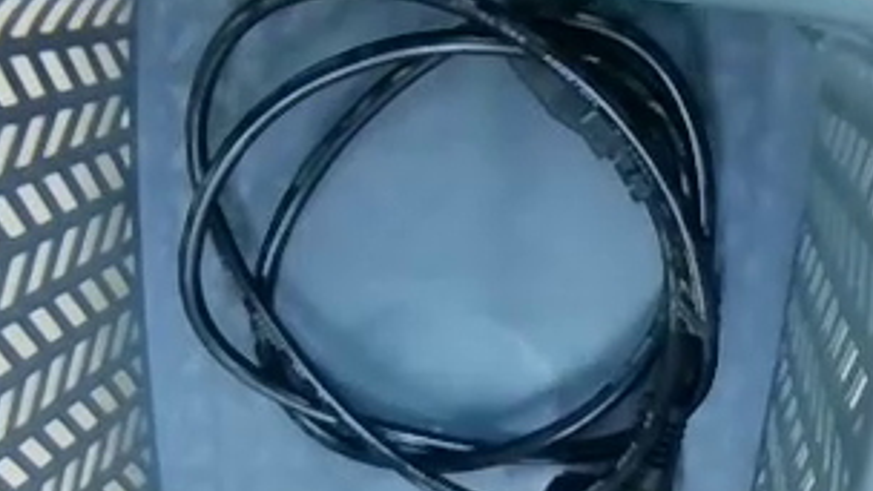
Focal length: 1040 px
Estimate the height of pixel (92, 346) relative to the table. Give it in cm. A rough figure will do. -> It's 4 cm up.
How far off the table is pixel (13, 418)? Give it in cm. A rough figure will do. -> Its height is 8 cm.
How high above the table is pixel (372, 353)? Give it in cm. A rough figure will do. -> It's 0 cm up.
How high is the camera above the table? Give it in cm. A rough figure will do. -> The camera is at 28 cm.
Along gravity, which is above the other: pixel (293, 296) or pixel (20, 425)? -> Pixel (20, 425) is higher.
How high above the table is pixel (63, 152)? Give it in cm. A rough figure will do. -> Its height is 4 cm.
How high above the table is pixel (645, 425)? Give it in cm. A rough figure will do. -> Its height is 2 cm.
